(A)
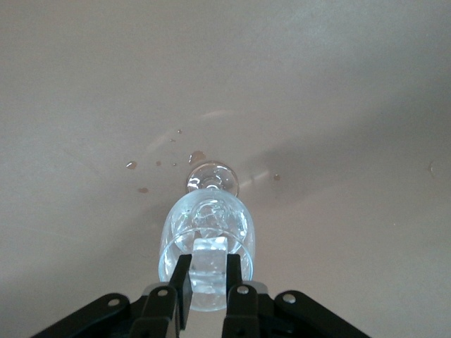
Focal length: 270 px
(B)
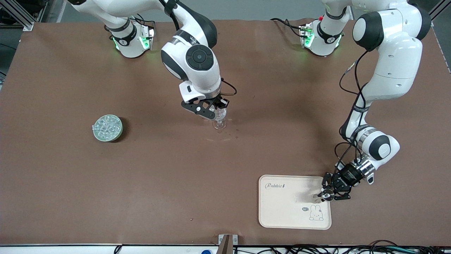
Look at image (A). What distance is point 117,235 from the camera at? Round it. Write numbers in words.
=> thirty-nine centimetres
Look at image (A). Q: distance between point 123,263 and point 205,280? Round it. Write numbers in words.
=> thirty centimetres
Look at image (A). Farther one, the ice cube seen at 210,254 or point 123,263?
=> point 123,263
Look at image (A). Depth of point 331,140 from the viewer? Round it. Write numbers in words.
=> thirty-six centimetres
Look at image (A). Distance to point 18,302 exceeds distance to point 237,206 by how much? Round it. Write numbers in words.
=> twenty-one centimetres
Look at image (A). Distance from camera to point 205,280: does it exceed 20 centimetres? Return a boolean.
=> false
